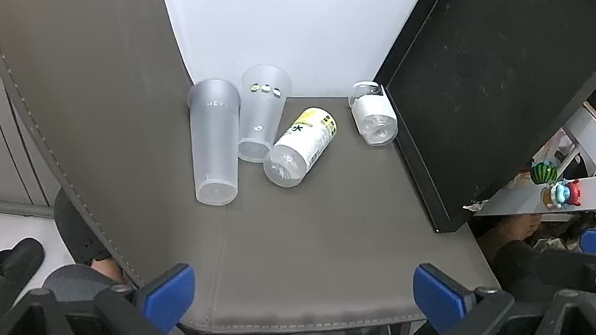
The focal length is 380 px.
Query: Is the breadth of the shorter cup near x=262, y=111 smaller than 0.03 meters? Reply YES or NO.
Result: NO.
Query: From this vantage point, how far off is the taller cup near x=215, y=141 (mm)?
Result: 489 millimeters, roughly.
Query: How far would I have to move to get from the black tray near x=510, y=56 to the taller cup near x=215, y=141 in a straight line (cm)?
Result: Looks like 41.9 centimeters.
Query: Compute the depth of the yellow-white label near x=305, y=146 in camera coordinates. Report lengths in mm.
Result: That's 516 millimeters.
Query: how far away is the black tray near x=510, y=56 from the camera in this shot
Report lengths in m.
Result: About 0.433 meters.
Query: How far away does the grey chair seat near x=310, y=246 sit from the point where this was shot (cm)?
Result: That's 46.5 centimeters.
